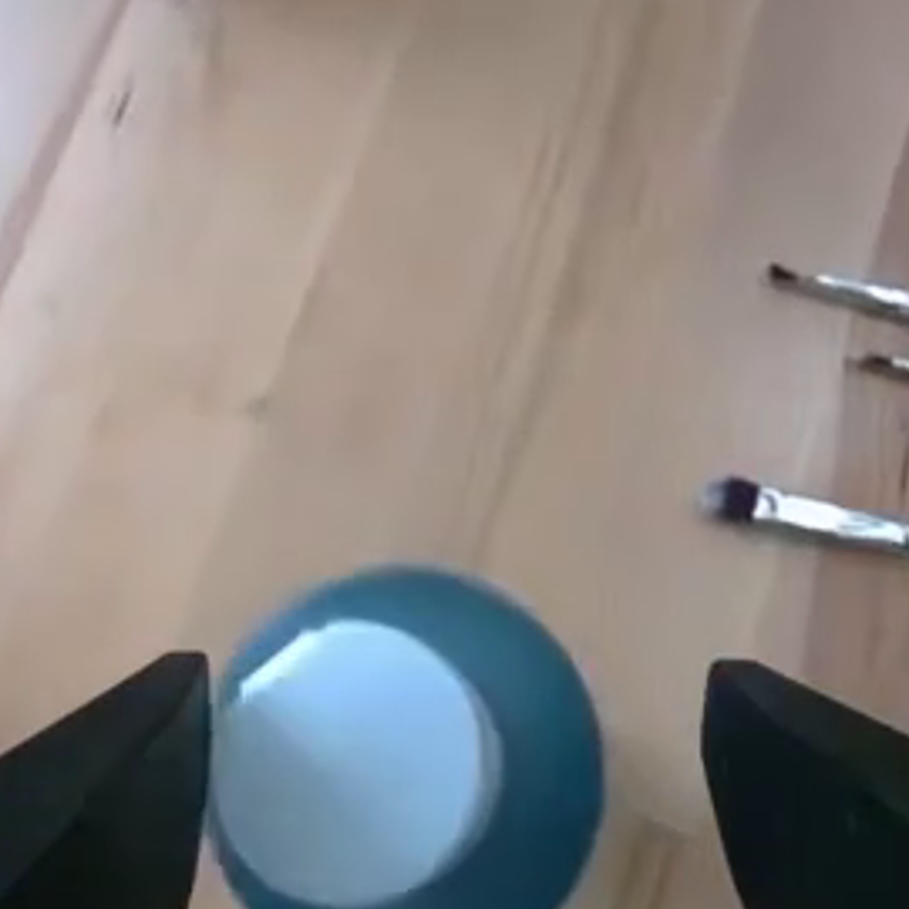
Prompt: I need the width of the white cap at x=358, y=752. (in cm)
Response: 2.8cm

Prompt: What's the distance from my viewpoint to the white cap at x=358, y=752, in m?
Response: 0.108m

